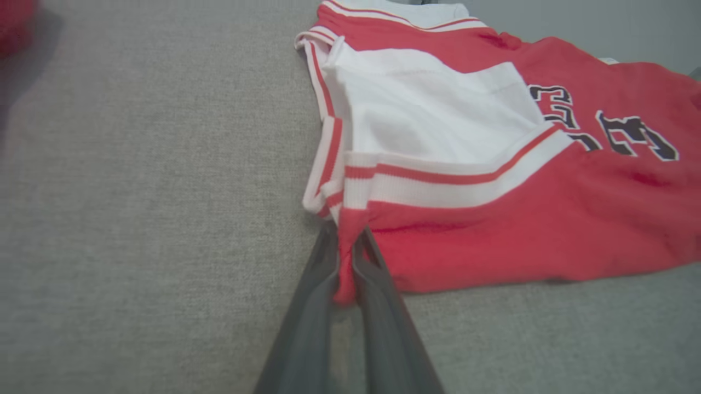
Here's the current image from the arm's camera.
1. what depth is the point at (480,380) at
Depth: 9.8 cm.
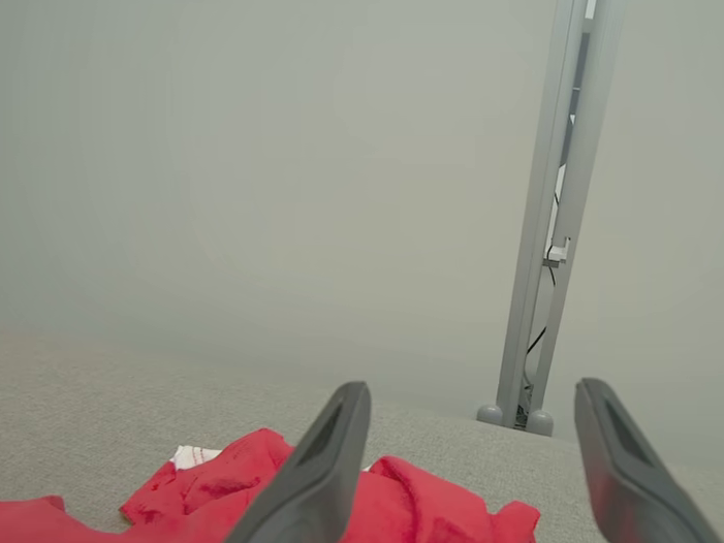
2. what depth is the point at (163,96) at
Depth: 80.2 cm.
